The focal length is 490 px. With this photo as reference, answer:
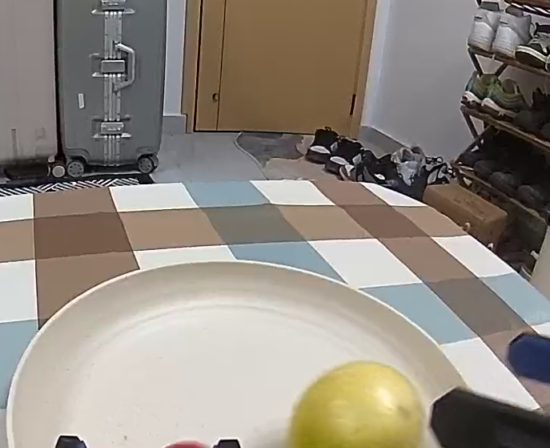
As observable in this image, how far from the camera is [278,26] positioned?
291.2 centimetres

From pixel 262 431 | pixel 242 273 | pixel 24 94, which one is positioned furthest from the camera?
pixel 24 94

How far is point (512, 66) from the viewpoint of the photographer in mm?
1899

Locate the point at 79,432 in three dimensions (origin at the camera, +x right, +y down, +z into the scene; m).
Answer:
(-0.090, 0.097, 0.202)

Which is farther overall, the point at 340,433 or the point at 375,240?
the point at 375,240

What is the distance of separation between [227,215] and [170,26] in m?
2.521

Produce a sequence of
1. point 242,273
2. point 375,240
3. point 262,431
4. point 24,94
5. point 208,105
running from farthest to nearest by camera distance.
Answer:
point 208,105
point 24,94
point 375,240
point 242,273
point 262,431

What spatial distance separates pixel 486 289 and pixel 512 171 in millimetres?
1678

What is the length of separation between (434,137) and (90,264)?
267.4cm

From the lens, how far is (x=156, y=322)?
28.1 centimetres

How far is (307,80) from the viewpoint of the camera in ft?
10.273

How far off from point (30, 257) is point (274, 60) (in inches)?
112.21

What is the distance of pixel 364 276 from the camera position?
412 mm

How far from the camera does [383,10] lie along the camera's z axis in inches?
121.62

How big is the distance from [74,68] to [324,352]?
6.642 feet

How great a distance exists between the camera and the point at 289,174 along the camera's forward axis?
7.974ft

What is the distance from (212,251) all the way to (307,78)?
2.904m

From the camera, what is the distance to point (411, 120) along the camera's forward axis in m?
2.937

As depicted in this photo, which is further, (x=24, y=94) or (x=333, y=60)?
(x=333, y=60)

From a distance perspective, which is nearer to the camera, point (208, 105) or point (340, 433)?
point (340, 433)

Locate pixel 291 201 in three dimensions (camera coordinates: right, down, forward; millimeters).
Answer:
(18, -24, 534)

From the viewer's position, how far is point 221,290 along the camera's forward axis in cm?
31.4

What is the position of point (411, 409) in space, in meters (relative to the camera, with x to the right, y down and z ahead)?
(0.059, 0.072, 0.186)
